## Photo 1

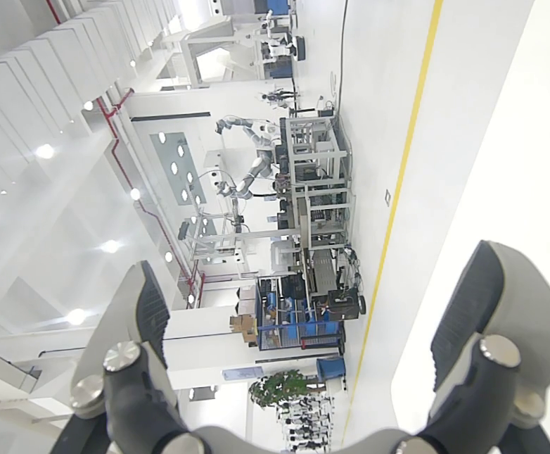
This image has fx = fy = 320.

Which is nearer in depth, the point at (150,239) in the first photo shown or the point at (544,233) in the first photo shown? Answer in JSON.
{"answer": "point at (544,233) in the first photo shown"}
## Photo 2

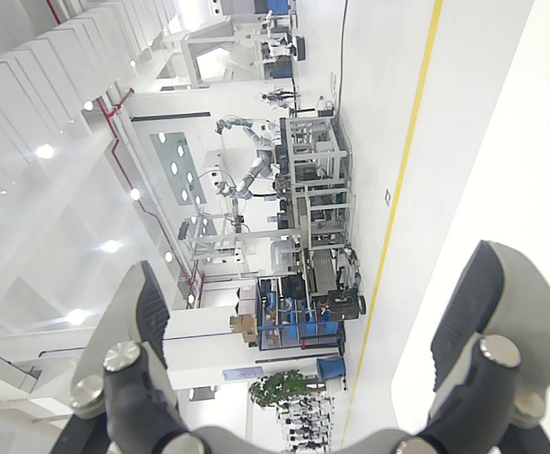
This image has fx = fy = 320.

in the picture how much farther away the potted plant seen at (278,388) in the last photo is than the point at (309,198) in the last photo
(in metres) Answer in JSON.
{"answer_m": 1.42}
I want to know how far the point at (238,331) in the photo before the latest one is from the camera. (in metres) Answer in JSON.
{"answer_m": 5.96}
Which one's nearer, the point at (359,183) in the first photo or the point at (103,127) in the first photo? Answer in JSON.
{"answer": "point at (359,183) in the first photo"}
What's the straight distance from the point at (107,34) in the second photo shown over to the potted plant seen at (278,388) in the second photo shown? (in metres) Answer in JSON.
{"answer_m": 6.10}
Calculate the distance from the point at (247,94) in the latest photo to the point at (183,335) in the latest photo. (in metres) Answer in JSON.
{"answer_m": 4.97}
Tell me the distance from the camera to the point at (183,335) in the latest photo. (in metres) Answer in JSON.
{"answer_m": 6.44}
